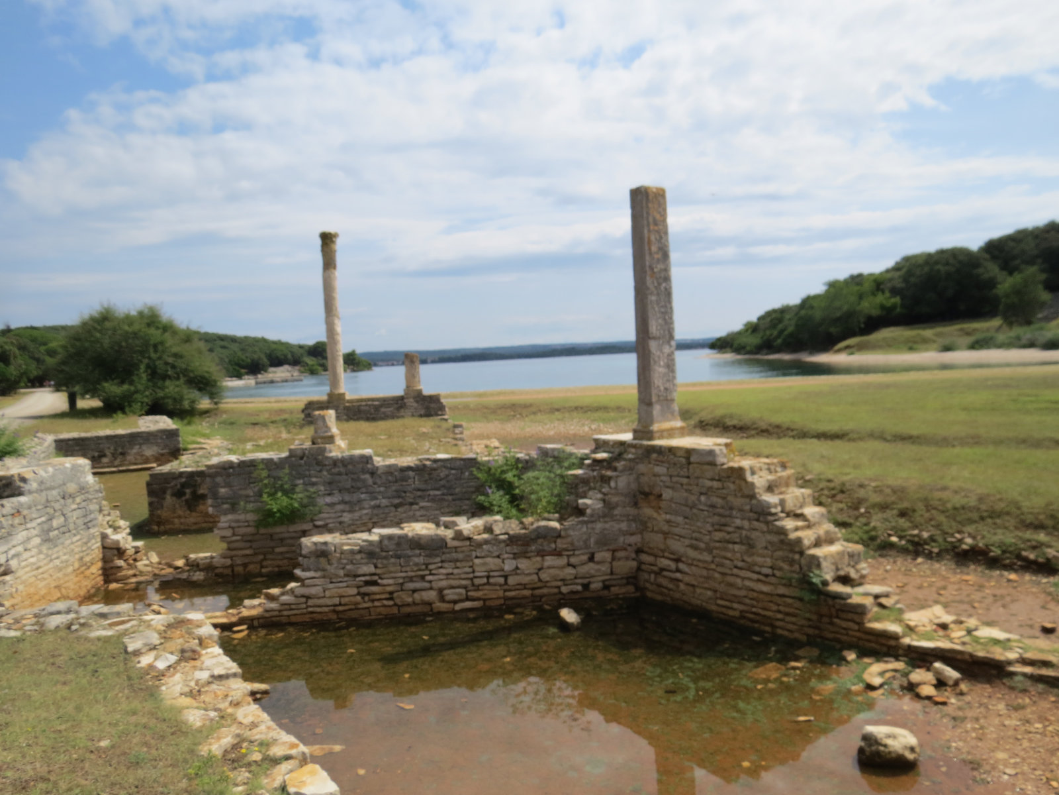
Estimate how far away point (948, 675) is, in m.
6.195
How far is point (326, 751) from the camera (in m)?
5.828
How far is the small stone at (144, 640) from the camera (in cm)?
650.8
